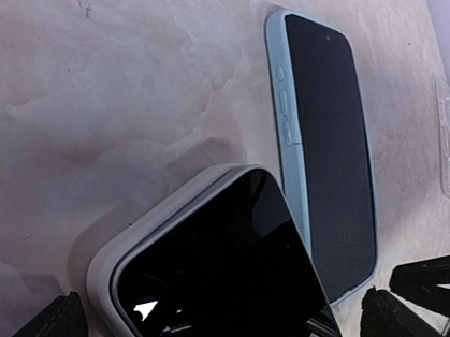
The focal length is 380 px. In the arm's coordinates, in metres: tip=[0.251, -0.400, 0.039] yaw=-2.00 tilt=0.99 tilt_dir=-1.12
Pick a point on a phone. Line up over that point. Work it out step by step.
Phone: at (319, 112)
Going straight down, the gripper lands at: (184, 308)
Gap right in the picture ≈ 0.087 m
Gap up in the picture ≈ 0.078 m
Picture right, in the arm's axes = (cos(yaw), sin(yaw)) = (cos(-2.00), sin(-2.00)) = (-0.416, -0.909)
Picture up, in the arm's axes = (-sin(yaw), cos(yaw)) = (0.909, -0.416)
Move = gap right · picture right + gap up · picture up = 0.087 · (-0.416, -0.909) + 0.078 · (0.909, -0.416) = (0.035, -0.112) m
New position = tip + move = (0.251, -0.400) + (0.035, -0.112) = (0.286, -0.512) m
Length of the move = √(0.035² + (-0.112)²) = 0.117 m
Lined up already (within 0.02 m)? 0.117 ≥ 0.02, so no
